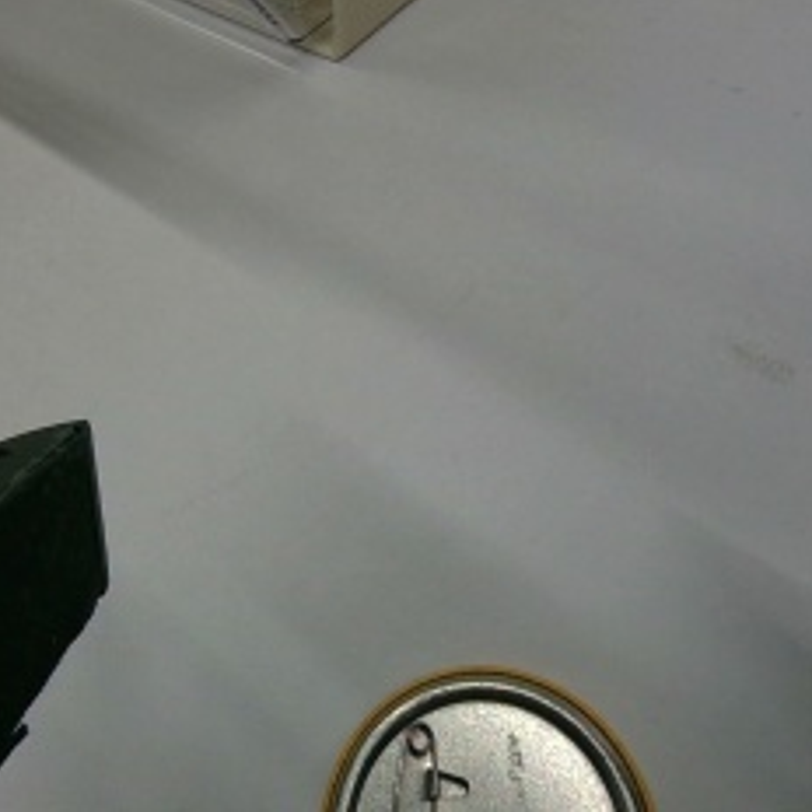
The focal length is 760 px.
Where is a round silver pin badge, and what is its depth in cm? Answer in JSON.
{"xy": [491, 754], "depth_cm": 10.4}
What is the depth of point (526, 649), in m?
0.11
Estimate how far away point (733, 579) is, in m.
0.11
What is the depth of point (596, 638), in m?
0.11
